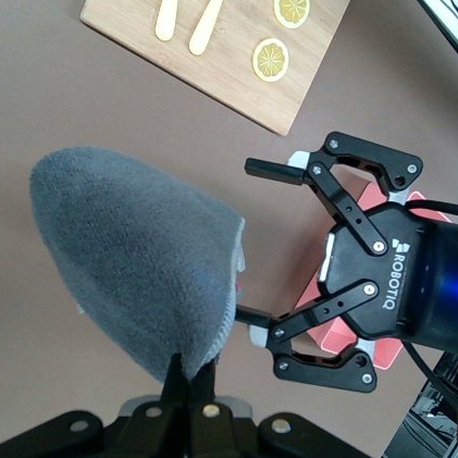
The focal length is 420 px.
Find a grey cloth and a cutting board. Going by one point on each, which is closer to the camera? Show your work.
Grey cloth: at (146, 248), depth: about 16.2 cm
Cutting board: at (122, 5), depth: about 48.7 cm
Compare the depths: 16.2 < 48.7
Closer to the camera: grey cloth
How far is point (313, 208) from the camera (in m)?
0.760
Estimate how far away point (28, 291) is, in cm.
56.3
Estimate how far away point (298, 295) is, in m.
0.821
